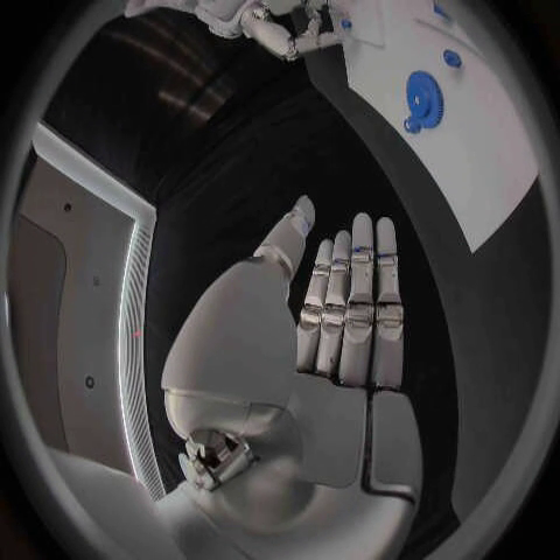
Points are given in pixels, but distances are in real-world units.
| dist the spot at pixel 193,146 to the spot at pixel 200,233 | 0.796 metres |
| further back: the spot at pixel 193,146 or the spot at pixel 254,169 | the spot at pixel 193,146 |
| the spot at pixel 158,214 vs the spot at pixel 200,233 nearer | the spot at pixel 200,233 |
